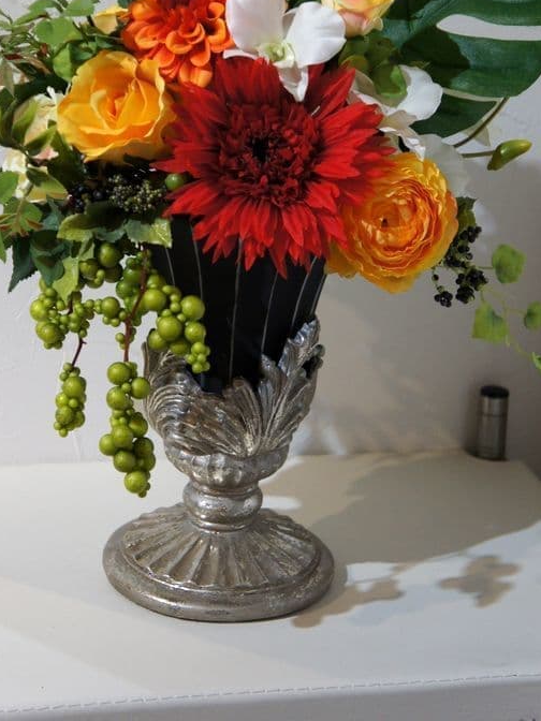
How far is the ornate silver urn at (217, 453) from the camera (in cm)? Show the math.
Edge pixels: (306, 323), (304, 609)
Physical size ≈ 16.8 cm
Apparent size = √((306 - 304)² + (609 - 323)²) = 286 px
Focal length ≈ 1820 px
Depth = focal length × physical size / apparent size = 1820 × 16.8 / 286 = 106.9 cm
